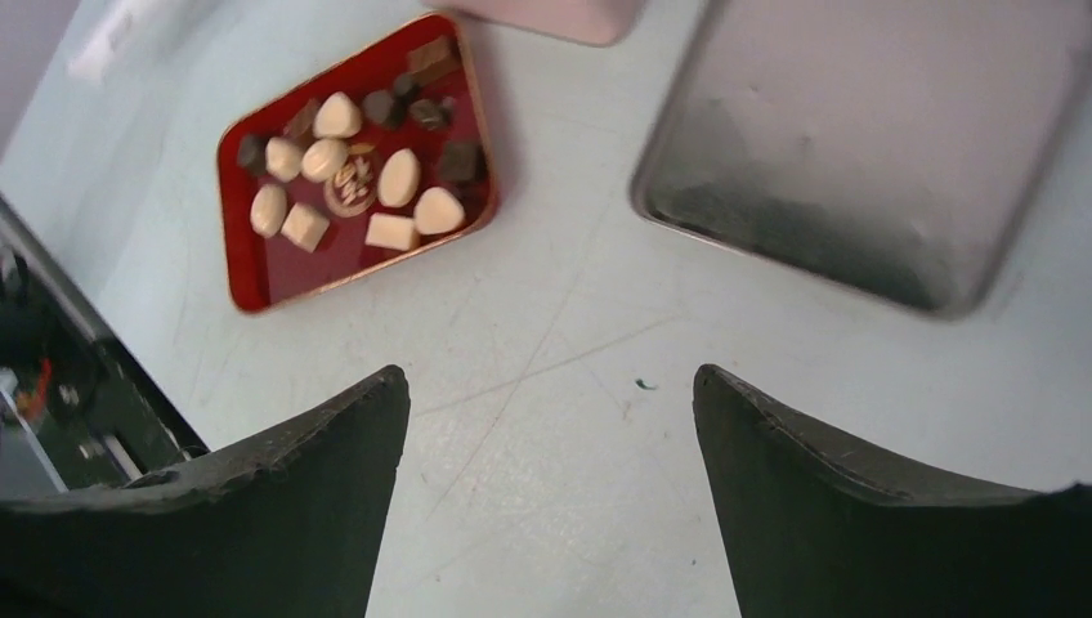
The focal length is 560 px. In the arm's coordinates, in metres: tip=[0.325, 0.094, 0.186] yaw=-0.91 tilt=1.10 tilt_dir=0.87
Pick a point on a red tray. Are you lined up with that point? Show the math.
Red tray: pixel (278, 273)
Spot straight below the gripper: (672, 391)
Gap right in the picture ~ -0.304 m
Gap up in the picture ~ 0.098 m
Picture right, in the arm's axes = (cos(yaw), sin(yaw)) = (cos(-0.91), sin(-0.91)) = (0.614, -0.790)
Picture up, in the arm's axes = (-sin(yaw), cos(yaw)) = (0.790, 0.614)
Move = gap right * picture right + gap up * picture up = -0.304 * (0.614, -0.790) + 0.098 * (0.790, 0.614) = (-0.109, 0.300) m
Target = tip + move = (0.325, 0.094) + (-0.109, 0.300) = (0.216, 0.394) m
Distance to move = sqrt((-0.109)**2 + 0.300**2) = 0.319 m
Lined up (within 0.02 m)? 0.319 >= 0.02, so no
